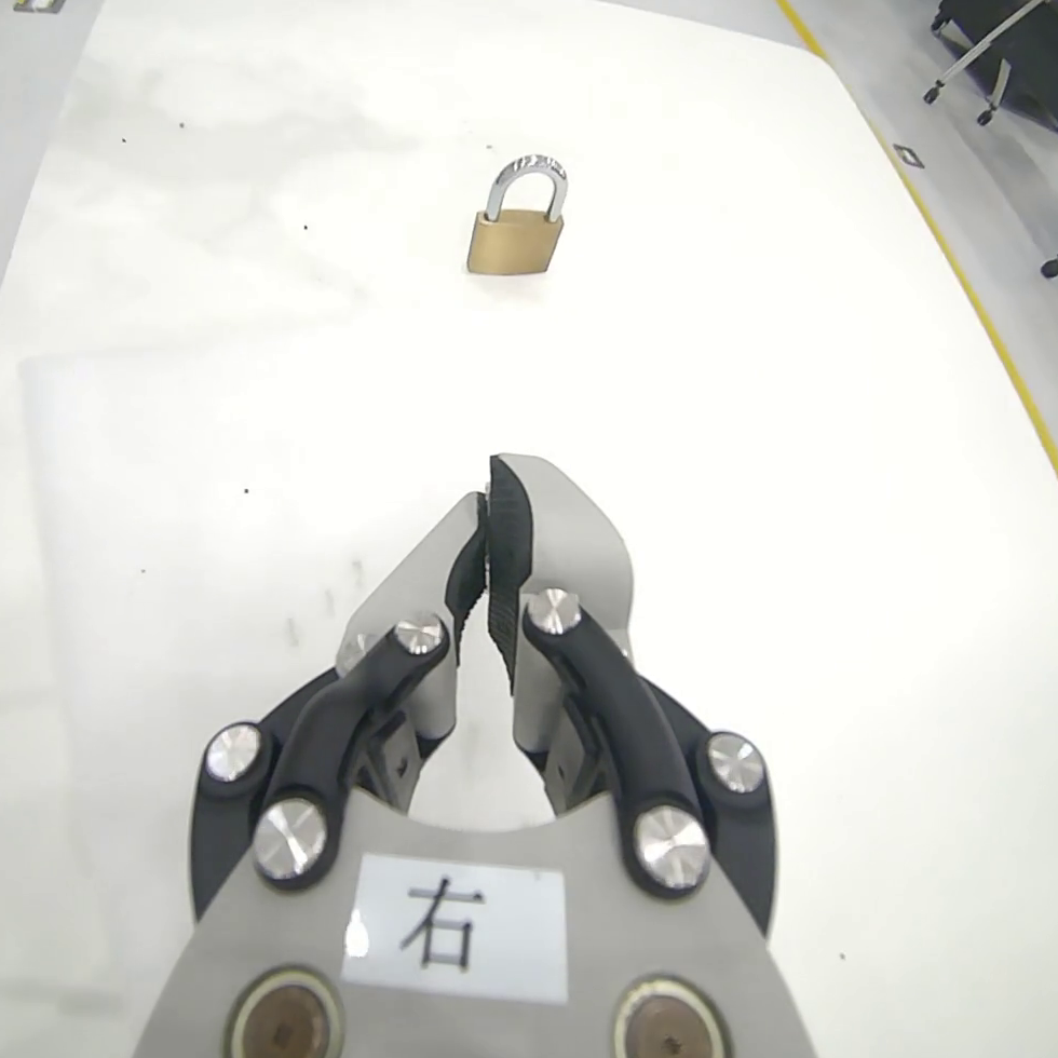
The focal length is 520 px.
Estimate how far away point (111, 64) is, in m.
0.30
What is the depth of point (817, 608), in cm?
23.4
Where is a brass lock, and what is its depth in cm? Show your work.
Pixel: (510, 241)
Edge pixels: (508, 275), (531, 156)
Span in the image = √((531 - 508)² + (275 - 156)²) = 121 px
Physical span ≈ 6.0 cm
Depth = focal length · physical span / span in the image = 520 · 6.0 / 121 = 25.8 cm
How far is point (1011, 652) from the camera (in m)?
0.24
